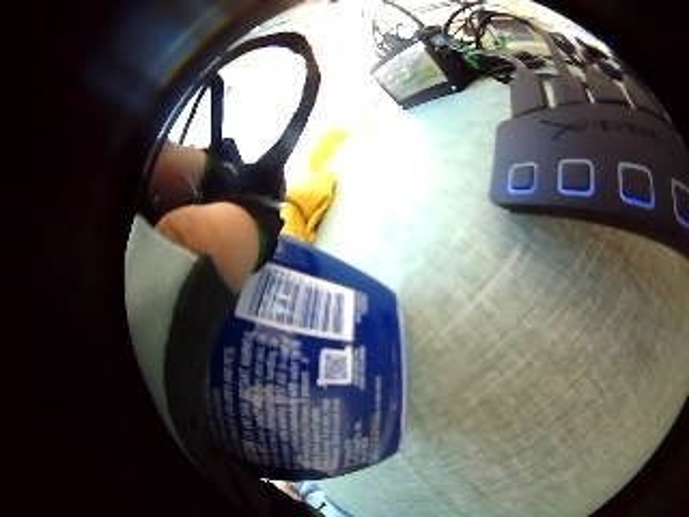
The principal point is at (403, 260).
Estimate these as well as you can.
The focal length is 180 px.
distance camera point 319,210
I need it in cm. That's 25.5 centimetres.
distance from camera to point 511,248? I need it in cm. The depth is 6.3 centimetres.
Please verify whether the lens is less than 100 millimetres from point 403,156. no
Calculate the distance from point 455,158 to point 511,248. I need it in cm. Straight line: 7.6 centimetres.
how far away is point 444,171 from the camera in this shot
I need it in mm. Roughly 106 millimetres from the viewpoint.
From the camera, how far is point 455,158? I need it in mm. That's 103 millimetres.
